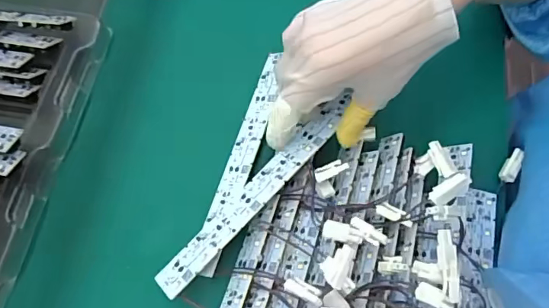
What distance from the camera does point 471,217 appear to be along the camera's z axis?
1.119 feet

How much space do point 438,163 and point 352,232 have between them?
74 mm

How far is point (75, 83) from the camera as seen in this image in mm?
387

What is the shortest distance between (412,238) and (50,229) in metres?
0.265

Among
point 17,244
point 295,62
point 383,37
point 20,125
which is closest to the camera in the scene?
point 383,37

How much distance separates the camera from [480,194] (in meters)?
0.349

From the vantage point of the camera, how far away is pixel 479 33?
389 mm

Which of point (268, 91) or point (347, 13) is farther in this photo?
point (268, 91)

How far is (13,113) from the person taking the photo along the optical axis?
0.391 metres

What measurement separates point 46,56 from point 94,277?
0.627 feet

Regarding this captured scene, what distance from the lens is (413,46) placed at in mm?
282

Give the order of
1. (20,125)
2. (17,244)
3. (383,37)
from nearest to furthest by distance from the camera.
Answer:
(383,37) < (17,244) < (20,125)

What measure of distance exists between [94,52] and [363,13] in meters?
0.243

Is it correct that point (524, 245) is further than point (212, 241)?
No

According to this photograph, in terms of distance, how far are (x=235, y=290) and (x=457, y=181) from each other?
0.162 metres

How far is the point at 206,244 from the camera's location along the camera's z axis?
31.8 cm

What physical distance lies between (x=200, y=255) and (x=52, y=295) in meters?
0.113

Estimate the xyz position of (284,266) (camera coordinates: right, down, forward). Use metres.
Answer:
(0.007, 0.079, 0.330)

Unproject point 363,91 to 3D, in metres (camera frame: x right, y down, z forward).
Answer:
(0.058, -0.041, 0.306)

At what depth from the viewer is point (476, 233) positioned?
0.337 m

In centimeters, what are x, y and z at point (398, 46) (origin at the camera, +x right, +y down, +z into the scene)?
(7.4, -6.5, 28.0)

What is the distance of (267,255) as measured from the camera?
0.331 meters

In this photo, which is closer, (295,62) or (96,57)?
(295,62)
